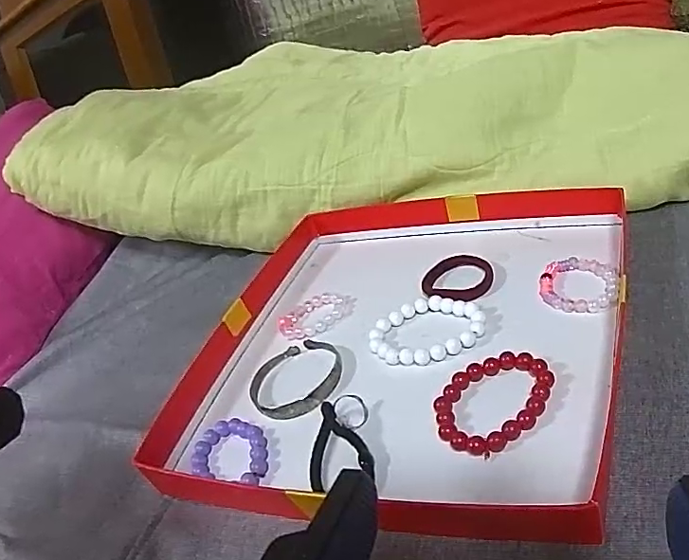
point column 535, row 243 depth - 15.7in.
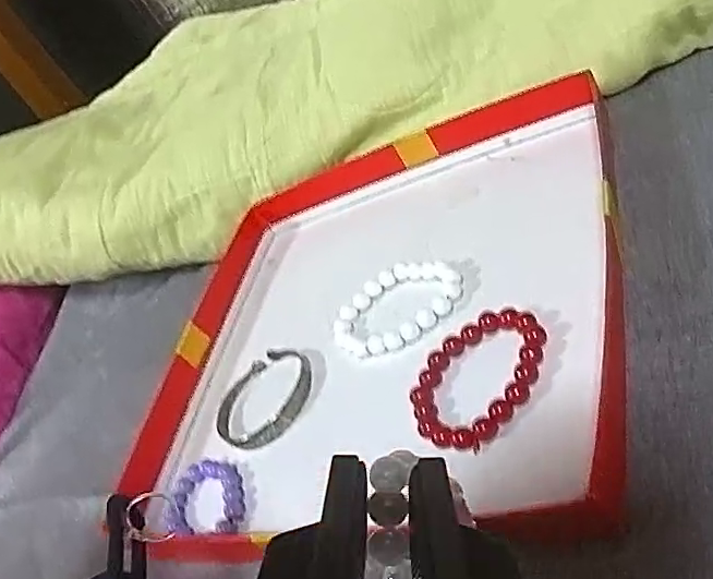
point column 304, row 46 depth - 19.4in.
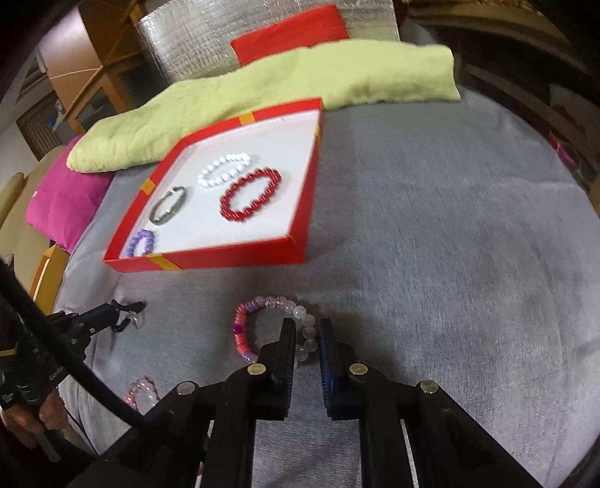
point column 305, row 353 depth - 4.9in.
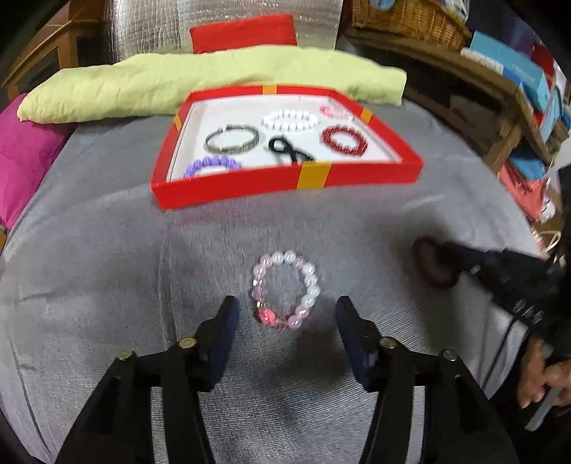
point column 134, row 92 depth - 9.0in.
